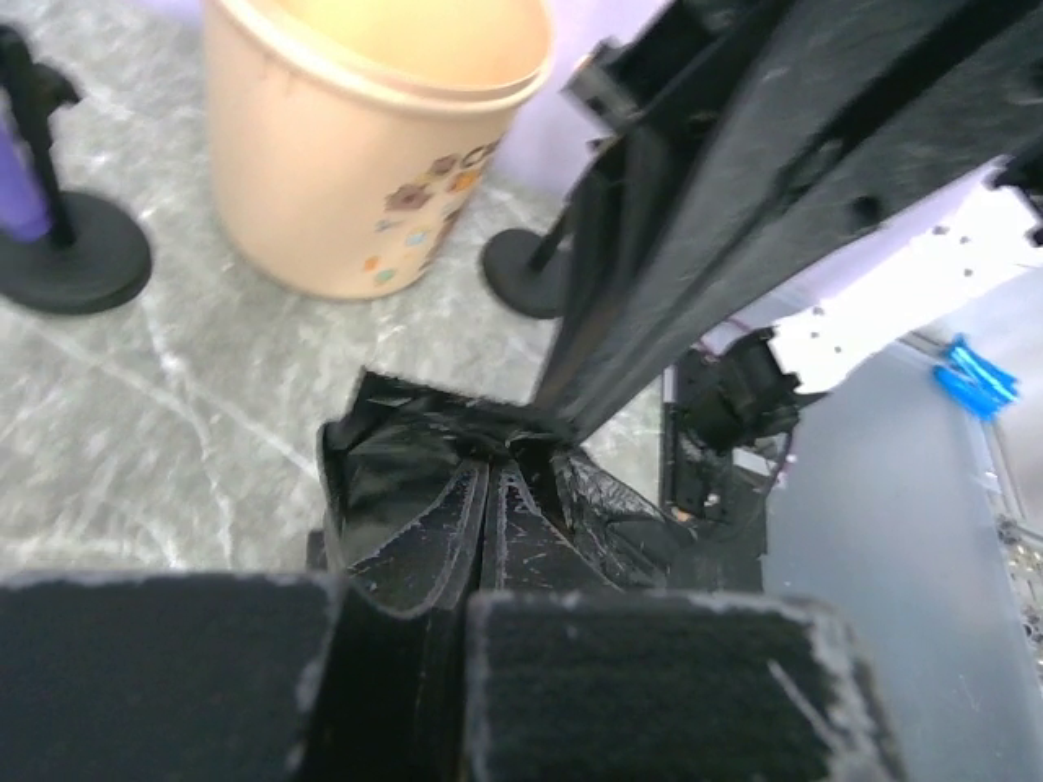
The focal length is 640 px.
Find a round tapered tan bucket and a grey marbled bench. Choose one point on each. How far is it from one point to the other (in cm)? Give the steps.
Round tapered tan bucket: pixel (326, 180), depth ≈ 42.6 cm
Grey marbled bench: pixel (147, 440), depth ≈ 44.6 cm
Gap across the image ≈ 22.1 cm
Depth gap = 44.6 − 42.6 = 2.0 cm
Straight-line distance = √(gap across the image² + depth gap²) = √(22.1² + 2.0²) = 22.2 cm
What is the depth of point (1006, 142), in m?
0.112
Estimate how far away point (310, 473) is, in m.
0.483
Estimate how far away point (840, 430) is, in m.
0.767
